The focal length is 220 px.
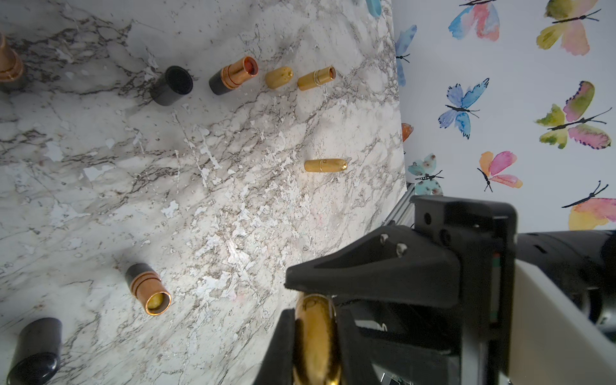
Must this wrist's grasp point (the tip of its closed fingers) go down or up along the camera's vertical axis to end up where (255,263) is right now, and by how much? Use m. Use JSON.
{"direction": "down", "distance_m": 0.033}

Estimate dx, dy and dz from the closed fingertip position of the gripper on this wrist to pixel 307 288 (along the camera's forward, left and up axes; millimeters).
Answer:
(8, 2, 9)

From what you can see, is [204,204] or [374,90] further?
[374,90]

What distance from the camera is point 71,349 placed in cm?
16.6

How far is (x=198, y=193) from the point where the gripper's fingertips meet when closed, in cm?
18.6

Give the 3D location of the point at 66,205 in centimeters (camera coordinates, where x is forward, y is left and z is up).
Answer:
(15.9, 18.1, -0.6)

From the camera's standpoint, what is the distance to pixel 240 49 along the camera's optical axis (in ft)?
0.822

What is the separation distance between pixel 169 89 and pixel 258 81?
0.129 meters

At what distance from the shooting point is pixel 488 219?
3.48 inches

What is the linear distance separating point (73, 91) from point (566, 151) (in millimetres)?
861

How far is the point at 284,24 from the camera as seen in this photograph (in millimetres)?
295

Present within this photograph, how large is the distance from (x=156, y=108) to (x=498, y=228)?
0.257m

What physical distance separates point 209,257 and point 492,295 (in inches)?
9.58

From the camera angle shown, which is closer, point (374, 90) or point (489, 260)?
point (489, 260)

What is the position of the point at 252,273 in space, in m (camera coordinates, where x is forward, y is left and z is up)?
(0.285, 0.077, -0.096)

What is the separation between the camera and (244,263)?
0.275 m

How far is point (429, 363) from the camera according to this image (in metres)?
0.090

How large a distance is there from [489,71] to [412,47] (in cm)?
20.3

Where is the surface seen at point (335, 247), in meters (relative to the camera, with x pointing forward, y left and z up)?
(0.424, -0.048, -0.094)

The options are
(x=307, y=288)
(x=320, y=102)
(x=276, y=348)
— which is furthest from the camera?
(x=320, y=102)

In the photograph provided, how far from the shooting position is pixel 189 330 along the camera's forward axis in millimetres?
231

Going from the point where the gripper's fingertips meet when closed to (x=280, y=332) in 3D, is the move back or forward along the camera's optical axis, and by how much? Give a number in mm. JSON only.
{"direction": "back", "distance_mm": 19}

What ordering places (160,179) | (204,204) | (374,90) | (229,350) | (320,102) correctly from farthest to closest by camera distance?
(374,90), (320,102), (229,350), (204,204), (160,179)

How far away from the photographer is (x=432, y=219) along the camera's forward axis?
0.365 feet

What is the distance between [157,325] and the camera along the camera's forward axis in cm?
20.8

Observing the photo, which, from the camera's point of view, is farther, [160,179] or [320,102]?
[320,102]

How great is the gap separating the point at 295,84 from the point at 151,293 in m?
0.289
